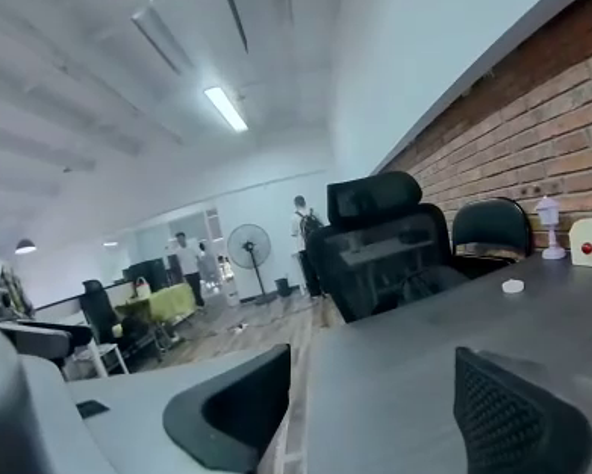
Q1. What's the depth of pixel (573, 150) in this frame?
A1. Pixel (573, 150) sits about 303 mm away.

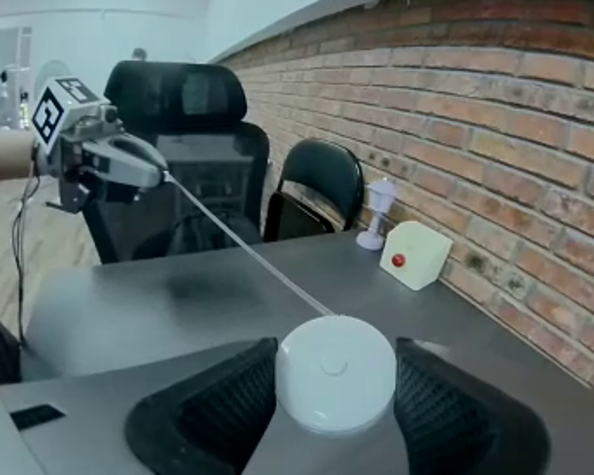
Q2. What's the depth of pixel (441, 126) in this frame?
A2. Pixel (441, 126) sits about 511 mm away.

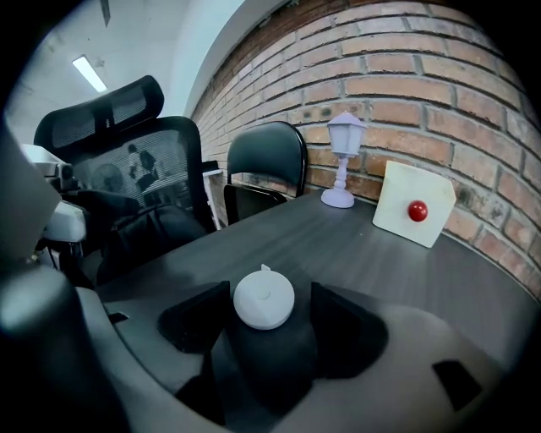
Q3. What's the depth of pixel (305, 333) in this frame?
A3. Pixel (305, 333) sits about 77 mm away.

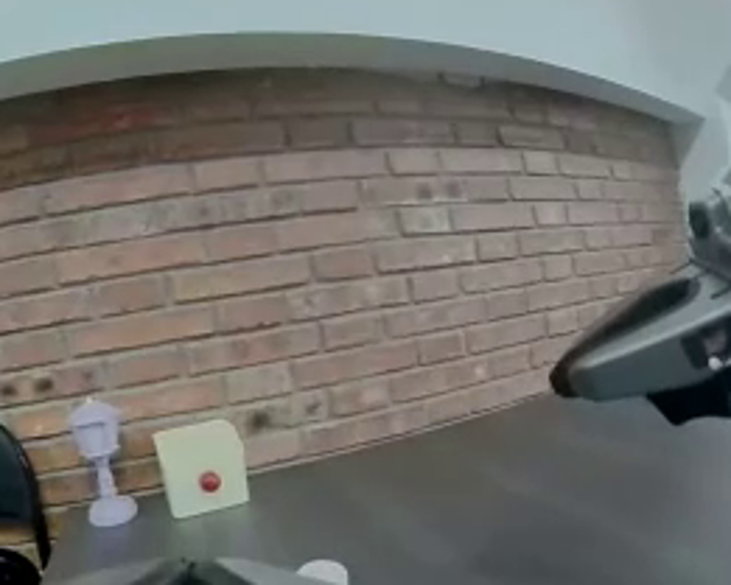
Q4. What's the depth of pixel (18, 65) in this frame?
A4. Pixel (18, 65) sits about 421 mm away.

